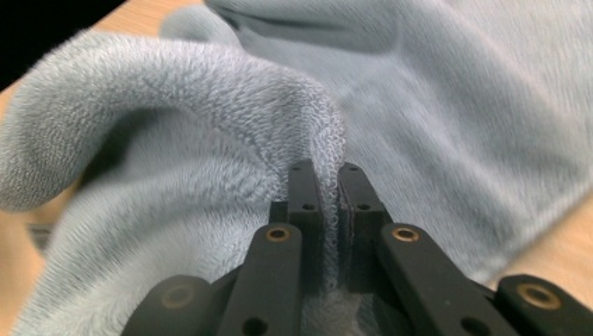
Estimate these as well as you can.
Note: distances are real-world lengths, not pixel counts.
Question: What distance is there between the point at <213, 261> and the point at <84, 223>?
Answer: 3.1 inches.

Question: am i right that the point at <213, 261> is further from camera than the point at <84, 223>
Write 1 for yes and 0 for no.
Answer: 0

Question: What's the depth to the point at <204, 181>?
Answer: 5.1 inches.

Question: Distance of the point at <527, 220> from the lens?
Answer: 3.7 inches.

Question: Camera distance of the point at <281, 107>?
Answer: 4.9 inches.

Question: Could you tell me how far apart the point at <527, 220> and the point at <558, 130> really are?
Answer: 1.6 inches.

Question: If I'm looking through this camera, how far away is the point at <558, 130>?
Answer: 4.3 inches.

